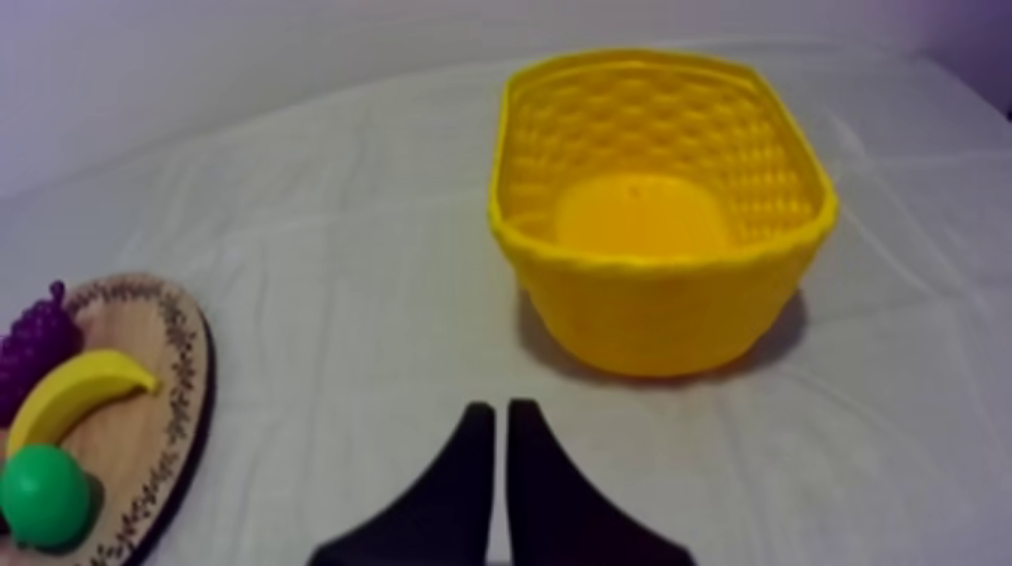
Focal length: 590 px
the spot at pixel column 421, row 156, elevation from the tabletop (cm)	0.0
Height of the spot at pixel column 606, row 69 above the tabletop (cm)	8.9
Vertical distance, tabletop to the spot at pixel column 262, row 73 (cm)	4.1
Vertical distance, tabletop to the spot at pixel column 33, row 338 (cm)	4.3
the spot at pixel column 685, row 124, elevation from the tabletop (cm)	4.6
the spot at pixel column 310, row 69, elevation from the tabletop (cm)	3.2
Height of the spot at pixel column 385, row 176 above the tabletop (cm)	0.0
